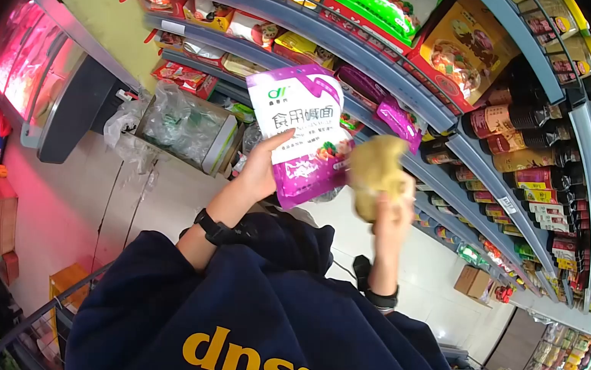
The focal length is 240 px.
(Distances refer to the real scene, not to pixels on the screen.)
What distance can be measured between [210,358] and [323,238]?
17.20 inches

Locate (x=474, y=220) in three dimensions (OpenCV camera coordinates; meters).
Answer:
(0.766, 0.131, 0.791)

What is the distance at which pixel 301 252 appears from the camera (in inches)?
16.94

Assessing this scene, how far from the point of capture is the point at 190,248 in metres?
0.308

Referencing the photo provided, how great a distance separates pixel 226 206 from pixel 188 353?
0.694 feet

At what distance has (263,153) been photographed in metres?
0.326

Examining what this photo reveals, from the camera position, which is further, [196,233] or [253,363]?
[196,233]

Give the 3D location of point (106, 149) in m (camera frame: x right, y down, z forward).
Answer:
(-1.187, -0.257, 1.110)

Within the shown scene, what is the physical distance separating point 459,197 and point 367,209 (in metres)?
0.705

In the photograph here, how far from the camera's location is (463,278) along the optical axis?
155.6 cm

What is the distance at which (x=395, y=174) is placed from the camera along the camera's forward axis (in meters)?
0.276

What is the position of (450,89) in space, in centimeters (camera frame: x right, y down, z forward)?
(27.6, -18.5, 33.7)

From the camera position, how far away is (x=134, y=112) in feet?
3.102

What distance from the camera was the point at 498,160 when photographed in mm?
410

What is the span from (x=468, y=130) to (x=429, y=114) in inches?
3.93

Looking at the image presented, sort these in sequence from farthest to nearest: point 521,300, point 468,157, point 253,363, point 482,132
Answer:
point 521,300, point 468,157, point 482,132, point 253,363

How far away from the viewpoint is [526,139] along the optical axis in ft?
0.958

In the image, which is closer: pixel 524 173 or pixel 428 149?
pixel 524 173

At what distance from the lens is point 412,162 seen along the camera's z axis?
0.691m

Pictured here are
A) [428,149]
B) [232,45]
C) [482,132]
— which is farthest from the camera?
[428,149]

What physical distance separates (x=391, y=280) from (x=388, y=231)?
0.306 feet

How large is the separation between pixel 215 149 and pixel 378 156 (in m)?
0.667

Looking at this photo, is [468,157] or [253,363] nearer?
[253,363]
